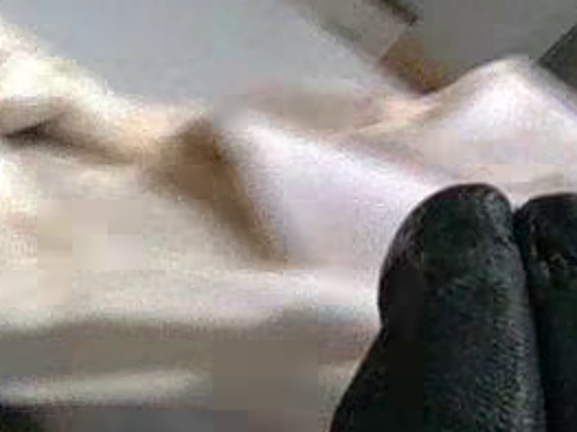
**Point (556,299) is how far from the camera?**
7.4 cm

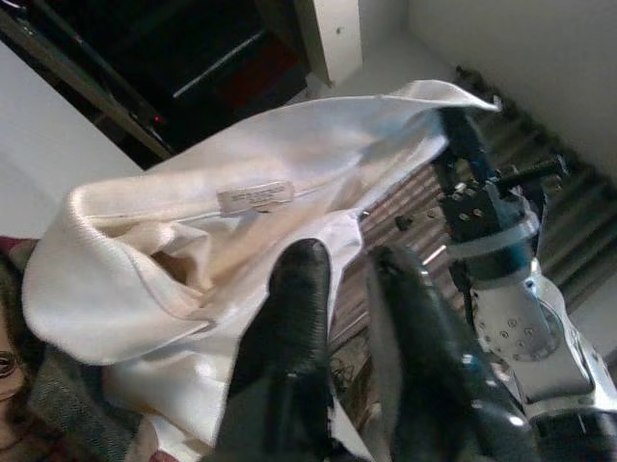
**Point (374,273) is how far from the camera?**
8.5 cm

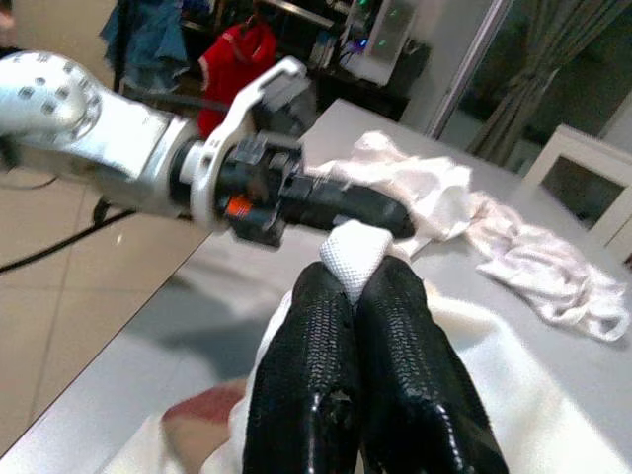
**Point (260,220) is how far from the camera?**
21.5 cm

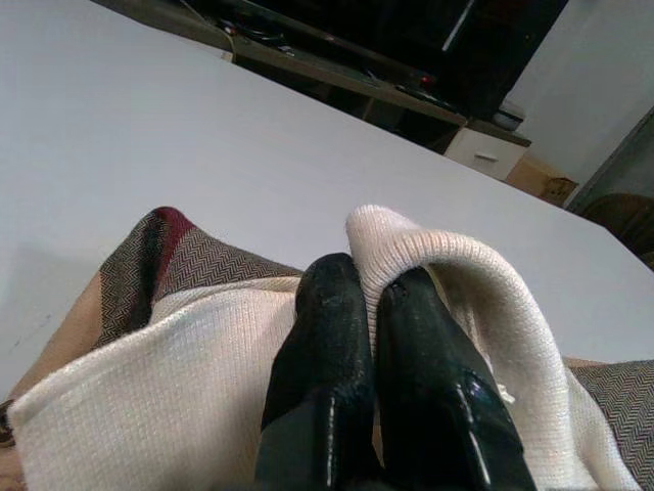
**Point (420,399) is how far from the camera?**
6.0 cm

